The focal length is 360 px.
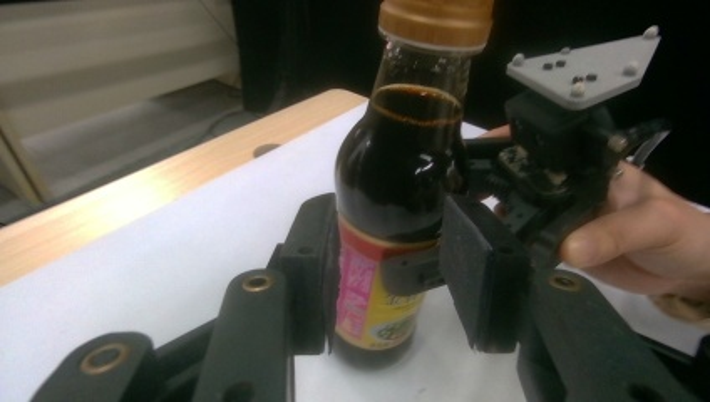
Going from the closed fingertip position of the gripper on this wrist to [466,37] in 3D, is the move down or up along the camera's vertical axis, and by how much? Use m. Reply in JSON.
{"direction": "up", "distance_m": 0.062}

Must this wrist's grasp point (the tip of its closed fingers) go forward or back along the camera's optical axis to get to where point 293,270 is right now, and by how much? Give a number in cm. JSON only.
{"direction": "back", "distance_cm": 3.8}

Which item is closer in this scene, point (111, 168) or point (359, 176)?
point (359, 176)

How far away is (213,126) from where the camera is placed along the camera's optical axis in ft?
5.734

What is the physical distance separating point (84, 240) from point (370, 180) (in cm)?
32.6

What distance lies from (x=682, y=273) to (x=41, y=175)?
1.665 meters

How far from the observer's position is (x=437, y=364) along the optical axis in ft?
0.863

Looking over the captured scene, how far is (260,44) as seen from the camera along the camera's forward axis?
4.612ft

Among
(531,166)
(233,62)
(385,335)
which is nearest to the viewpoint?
(531,166)

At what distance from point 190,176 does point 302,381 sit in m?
0.292

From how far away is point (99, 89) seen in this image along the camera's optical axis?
1.267 metres

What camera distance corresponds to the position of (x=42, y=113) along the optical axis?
115.8 centimetres

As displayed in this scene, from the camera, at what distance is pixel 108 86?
1289 millimetres

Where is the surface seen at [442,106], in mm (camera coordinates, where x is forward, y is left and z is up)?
(142, -35, 37)

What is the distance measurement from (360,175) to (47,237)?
0.349 m

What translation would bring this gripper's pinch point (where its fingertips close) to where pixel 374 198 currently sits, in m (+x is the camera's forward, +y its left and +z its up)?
(0.047, 0.002, 0.007)

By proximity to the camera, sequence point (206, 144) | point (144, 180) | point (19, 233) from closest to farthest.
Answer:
point (19, 233), point (144, 180), point (206, 144)

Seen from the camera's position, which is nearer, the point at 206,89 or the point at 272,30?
the point at 272,30

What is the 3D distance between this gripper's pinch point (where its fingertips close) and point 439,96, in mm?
58

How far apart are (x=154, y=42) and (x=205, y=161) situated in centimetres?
120.9

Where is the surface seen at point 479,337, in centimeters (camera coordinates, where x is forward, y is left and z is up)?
(7.9, -2.8, -3.0)

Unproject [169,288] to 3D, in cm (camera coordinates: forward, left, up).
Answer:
(29.0, 14.7, -7.1)

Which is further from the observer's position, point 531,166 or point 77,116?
point 77,116

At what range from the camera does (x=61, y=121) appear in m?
1.206

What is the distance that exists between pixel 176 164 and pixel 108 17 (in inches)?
44.00

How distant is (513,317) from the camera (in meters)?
0.077

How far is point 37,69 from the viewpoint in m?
1.103
